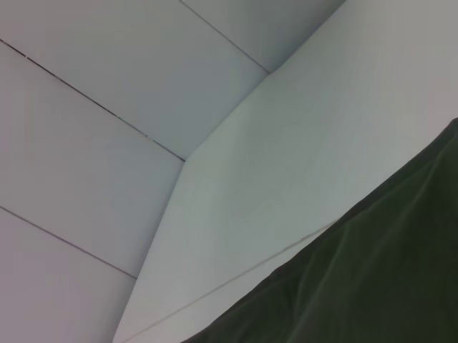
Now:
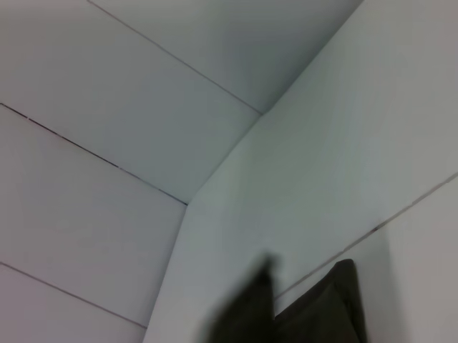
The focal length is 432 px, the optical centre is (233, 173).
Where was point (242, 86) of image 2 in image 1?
[251, 41]
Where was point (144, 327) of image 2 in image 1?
[134, 277]
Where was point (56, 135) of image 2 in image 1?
[54, 77]
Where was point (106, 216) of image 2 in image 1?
[102, 165]
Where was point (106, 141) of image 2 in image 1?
[106, 88]
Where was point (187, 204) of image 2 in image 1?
[184, 161]
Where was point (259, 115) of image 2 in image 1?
[266, 74]
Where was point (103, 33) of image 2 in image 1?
out of view
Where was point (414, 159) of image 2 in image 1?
[431, 126]
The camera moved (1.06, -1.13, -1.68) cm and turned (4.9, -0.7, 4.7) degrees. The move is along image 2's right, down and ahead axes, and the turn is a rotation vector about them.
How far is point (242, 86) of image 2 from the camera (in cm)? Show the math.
Match in image 1: (251, 41)
Lens distortion: small
Without the rotation = (251, 41) rotated by (-4.9, 0.7, -4.7) degrees = (247, 79)
Disparity in y = 79 - 86 = -7 px, too small to triangulate
Depth: about 102.2 cm
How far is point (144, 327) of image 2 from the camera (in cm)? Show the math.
Match in image 1: (134, 277)
Lens distortion: small
Without the rotation = (134, 277) rotated by (-4.9, 0.7, -4.7) degrees = (148, 324)
Disparity in x = 148 - 144 = 4 px, too small to triangulate
Depth: about 103.5 cm
